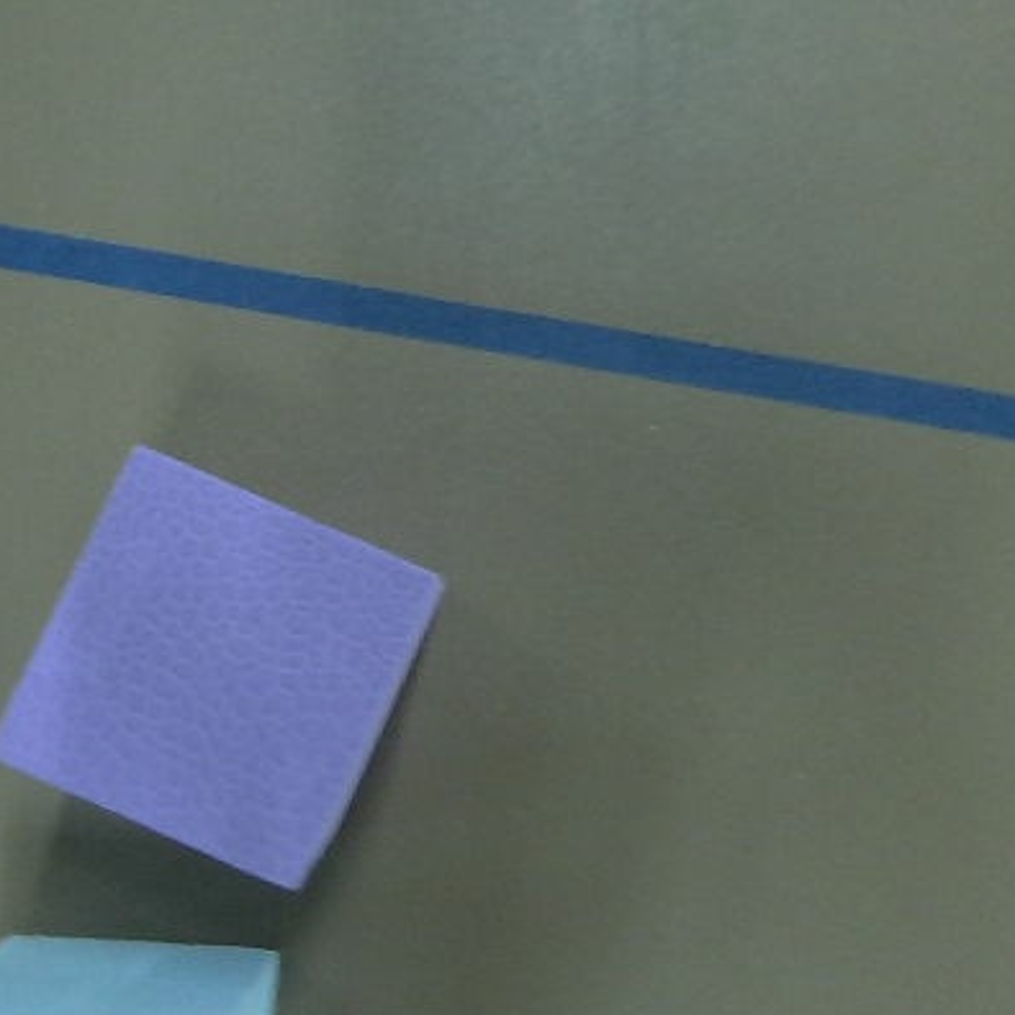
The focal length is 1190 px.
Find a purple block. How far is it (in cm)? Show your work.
Pixel: (229, 641)
Endpoints: (62, 598), (376, 739)
Size in the image = √((376 - 62)² + (739 - 598)²) = 344 px
Actual size ≈ 6.4 cm
Depth = focal length · actual size / size in the image = 1190 · 6.4 / 344 = 22.1 cm
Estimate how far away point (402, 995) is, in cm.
27.4
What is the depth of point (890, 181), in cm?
28.9
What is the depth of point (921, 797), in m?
0.28
